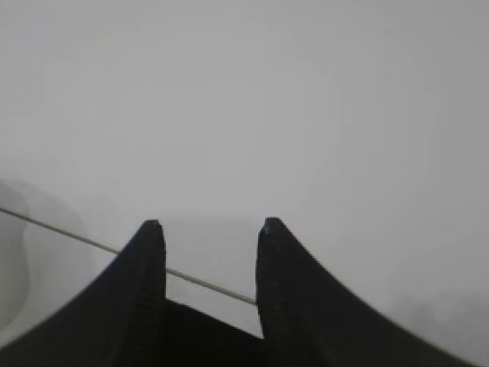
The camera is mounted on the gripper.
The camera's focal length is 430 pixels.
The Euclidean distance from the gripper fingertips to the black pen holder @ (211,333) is 1.4 in.
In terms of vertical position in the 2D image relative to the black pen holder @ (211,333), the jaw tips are further up.
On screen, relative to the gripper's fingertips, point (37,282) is lower.
